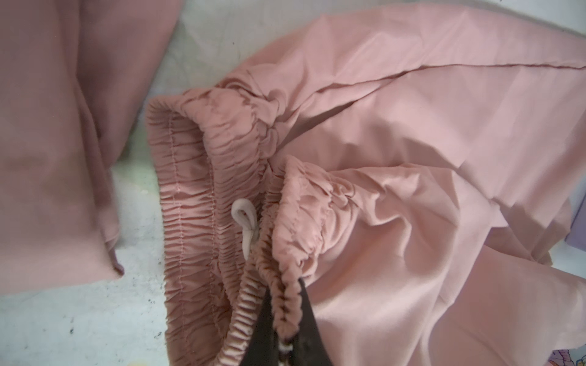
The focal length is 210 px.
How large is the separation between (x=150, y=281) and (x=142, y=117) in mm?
94

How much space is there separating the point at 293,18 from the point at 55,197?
0.140 metres

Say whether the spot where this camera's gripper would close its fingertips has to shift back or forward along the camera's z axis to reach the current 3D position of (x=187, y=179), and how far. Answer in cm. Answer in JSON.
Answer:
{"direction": "forward", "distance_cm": 1.9}

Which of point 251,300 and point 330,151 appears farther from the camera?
point 330,151

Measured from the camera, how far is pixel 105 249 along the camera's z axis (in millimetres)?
96

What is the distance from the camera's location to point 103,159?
0.095 m

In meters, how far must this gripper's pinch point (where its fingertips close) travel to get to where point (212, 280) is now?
0.050

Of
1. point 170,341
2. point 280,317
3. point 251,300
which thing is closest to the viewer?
point 280,317

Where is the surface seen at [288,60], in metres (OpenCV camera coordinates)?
(0.001, -0.057, 0.108)

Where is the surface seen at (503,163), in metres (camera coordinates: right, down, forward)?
(0.209, -0.012, 0.197)

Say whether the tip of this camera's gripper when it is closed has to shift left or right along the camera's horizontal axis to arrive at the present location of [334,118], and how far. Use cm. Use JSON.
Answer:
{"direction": "right", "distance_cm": 3.1}

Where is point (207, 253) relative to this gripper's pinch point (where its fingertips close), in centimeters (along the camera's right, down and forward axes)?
(-4.4, -0.9, 2.5)

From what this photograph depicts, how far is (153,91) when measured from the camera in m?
0.109

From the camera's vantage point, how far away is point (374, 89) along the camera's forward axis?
5.27 inches

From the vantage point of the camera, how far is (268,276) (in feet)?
0.263

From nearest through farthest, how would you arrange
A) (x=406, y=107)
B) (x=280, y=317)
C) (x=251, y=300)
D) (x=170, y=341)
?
(x=280, y=317), (x=251, y=300), (x=170, y=341), (x=406, y=107)

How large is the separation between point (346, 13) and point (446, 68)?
3.34 inches

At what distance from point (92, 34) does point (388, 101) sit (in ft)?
0.515

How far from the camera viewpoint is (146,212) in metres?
0.121

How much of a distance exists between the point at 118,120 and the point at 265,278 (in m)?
0.095

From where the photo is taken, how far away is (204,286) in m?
0.119

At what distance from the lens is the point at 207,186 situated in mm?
116

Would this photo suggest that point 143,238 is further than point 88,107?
Yes

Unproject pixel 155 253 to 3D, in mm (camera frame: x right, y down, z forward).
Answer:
(-81, 45, 128)

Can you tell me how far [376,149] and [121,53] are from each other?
0.149 m

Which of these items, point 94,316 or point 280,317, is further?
point 94,316

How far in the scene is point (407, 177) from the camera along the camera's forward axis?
135mm
